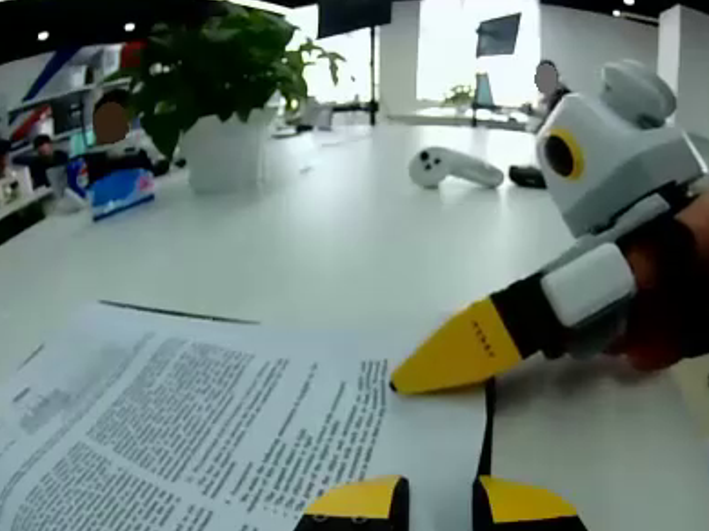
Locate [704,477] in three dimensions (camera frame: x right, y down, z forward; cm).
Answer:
(13.8, 8.3, 8.8)

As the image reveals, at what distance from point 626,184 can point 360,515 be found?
0.532 feet

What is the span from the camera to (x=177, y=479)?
0.123 metres

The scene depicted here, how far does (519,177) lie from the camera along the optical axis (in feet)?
1.710

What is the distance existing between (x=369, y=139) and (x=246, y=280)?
98.5 centimetres

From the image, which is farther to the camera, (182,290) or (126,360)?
(182,290)

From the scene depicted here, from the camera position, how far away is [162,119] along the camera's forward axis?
1.641 ft

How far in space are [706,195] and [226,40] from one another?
0.561 m

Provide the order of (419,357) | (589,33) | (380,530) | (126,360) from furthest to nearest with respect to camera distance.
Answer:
1. (589,33)
2. (126,360)
3. (419,357)
4. (380,530)

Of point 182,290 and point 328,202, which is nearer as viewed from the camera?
point 182,290

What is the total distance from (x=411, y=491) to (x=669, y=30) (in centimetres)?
546.6

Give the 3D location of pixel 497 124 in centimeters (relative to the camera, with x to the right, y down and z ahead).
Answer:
(104.0, -111.9, 269.4)

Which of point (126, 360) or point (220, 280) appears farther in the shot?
point (220, 280)

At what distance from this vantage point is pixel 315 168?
2.393 ft

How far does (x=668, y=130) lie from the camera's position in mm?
125

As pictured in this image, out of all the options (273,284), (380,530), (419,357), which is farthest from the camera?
(273,284)

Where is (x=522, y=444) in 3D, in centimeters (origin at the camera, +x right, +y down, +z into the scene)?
(6.4, 6.9, 12.8)

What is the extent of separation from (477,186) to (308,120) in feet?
4.739

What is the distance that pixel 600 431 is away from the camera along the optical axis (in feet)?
0.411

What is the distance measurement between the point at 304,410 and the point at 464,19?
5.315 m

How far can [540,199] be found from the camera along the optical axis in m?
0.461

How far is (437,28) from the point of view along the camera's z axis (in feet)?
13.977

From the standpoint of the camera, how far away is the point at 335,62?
59.6 centimetres
